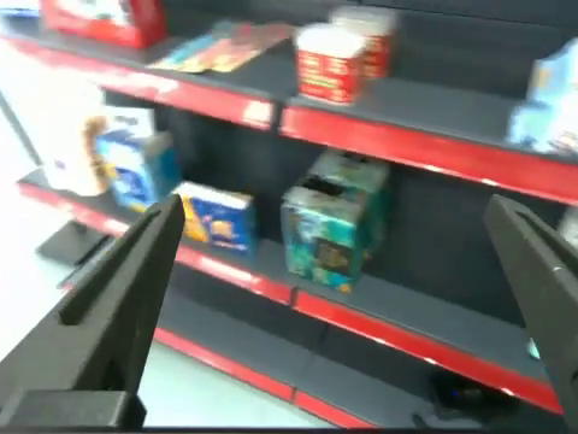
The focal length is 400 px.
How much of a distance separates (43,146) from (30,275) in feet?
1.85

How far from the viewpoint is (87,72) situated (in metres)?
0.65

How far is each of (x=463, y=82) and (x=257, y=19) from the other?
16.34 inches

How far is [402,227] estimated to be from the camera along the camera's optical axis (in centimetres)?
87.7

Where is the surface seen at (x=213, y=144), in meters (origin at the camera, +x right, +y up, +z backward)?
(-0.185, 0.182, -1.005)

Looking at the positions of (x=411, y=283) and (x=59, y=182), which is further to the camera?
(x=59, y=182)

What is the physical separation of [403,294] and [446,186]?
9.51 inches

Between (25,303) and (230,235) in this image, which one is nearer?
(230,235)

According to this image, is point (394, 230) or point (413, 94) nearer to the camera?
point (413, 94)

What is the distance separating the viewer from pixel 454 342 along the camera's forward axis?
2.178 ft

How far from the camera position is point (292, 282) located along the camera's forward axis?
761mm

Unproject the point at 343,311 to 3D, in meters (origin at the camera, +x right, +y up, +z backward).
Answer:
(0.102, -0.174, -0.721)

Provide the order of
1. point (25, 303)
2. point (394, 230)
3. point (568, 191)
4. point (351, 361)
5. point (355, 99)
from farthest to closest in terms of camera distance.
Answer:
point (25, 303)
point (351, 361)
point (394, 230)
point (355, 99)
point (568, 191)

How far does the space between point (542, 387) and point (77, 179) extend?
3.301ft

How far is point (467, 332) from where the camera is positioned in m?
0.68

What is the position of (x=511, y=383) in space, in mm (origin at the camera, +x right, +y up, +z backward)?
(367, -275, -629)

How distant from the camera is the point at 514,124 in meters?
0.42

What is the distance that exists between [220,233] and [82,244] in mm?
790

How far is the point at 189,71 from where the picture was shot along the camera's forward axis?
1.897ft

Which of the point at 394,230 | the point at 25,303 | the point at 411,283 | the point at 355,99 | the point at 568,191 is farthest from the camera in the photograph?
the point at 25,303

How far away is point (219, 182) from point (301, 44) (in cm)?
62.2

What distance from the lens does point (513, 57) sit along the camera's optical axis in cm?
59.7

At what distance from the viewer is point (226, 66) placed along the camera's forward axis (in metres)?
0.59
